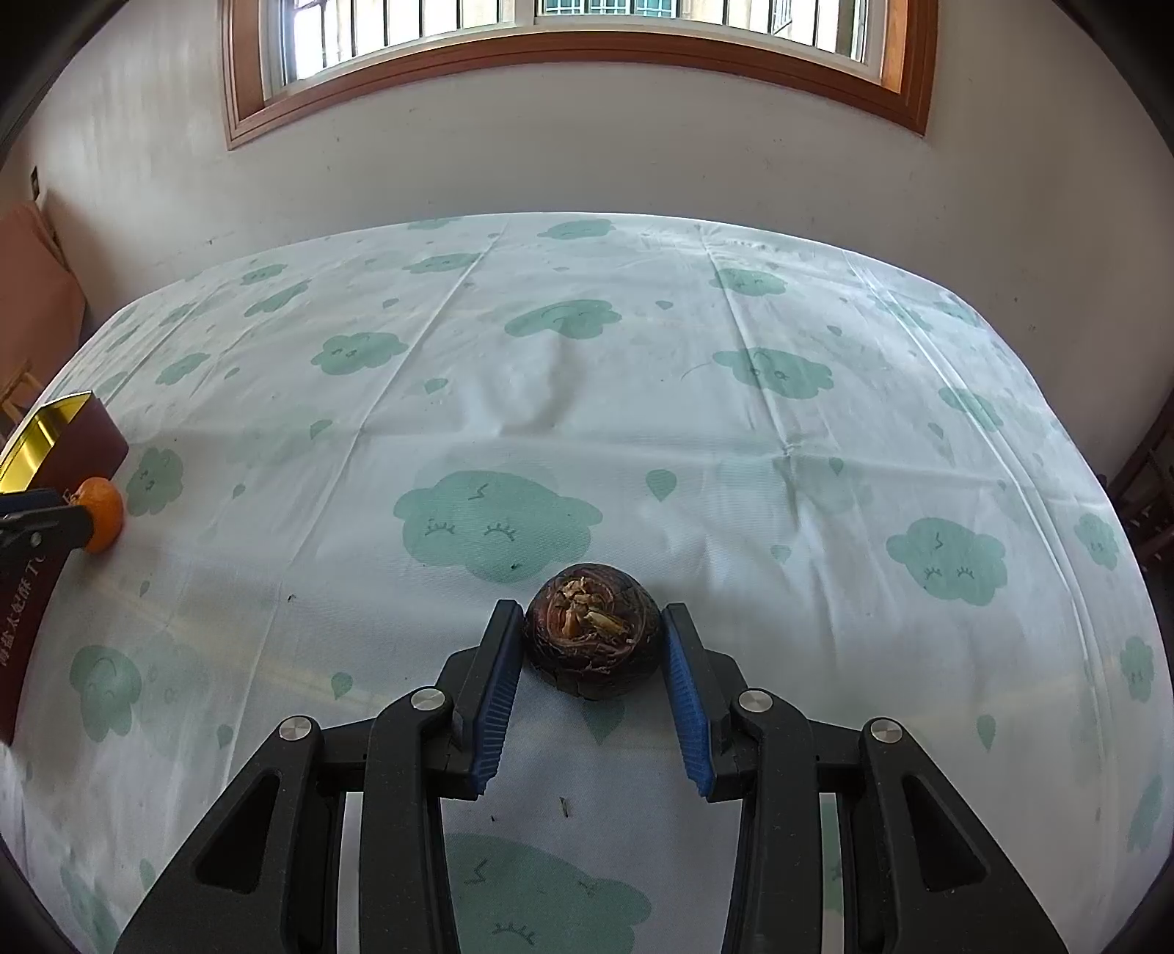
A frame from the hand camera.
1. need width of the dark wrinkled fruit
3.5 cm.
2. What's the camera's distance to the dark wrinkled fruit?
10.6 cm.
